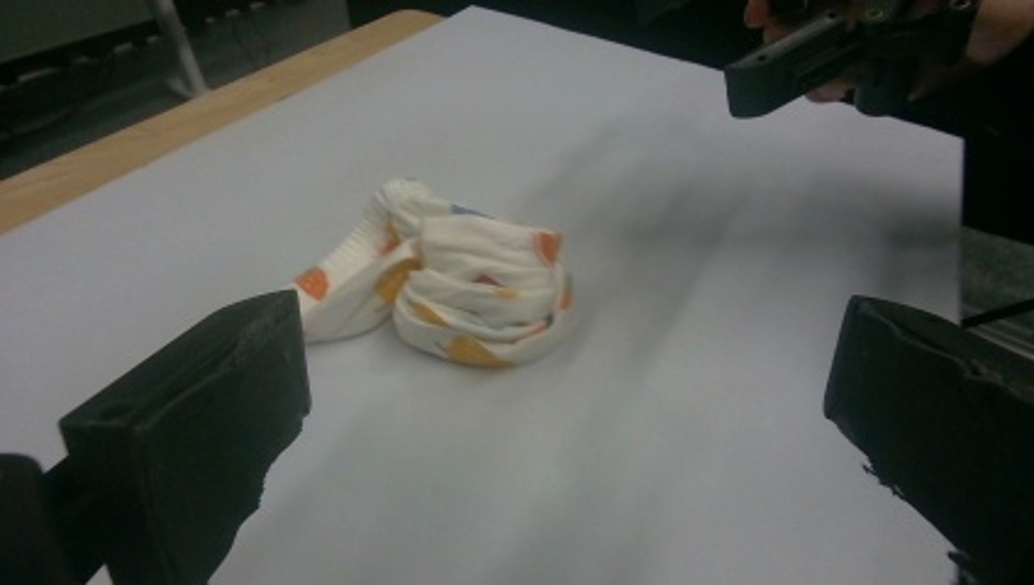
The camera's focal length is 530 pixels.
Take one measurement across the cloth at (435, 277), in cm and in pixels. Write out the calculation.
Physical size ≈ 8.0 cm
Opposite edges: (424, 350), (447, 203)
Size in the image = √((447 − 424)² + (350 − 203)²) = 149 px
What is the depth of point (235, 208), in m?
0.340
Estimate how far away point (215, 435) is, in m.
0.064
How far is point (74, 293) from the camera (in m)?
0.284
